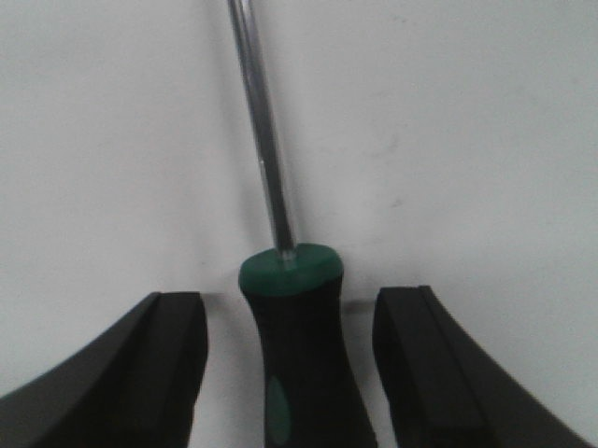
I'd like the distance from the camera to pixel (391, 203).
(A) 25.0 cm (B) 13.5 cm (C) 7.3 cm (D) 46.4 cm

B

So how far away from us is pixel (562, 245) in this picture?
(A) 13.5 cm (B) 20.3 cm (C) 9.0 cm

A

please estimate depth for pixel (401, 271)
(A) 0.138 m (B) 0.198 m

A

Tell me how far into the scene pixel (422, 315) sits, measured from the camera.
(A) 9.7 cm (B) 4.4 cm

A

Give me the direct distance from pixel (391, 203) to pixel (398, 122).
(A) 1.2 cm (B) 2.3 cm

B

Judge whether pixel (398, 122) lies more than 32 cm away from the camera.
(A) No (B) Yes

A

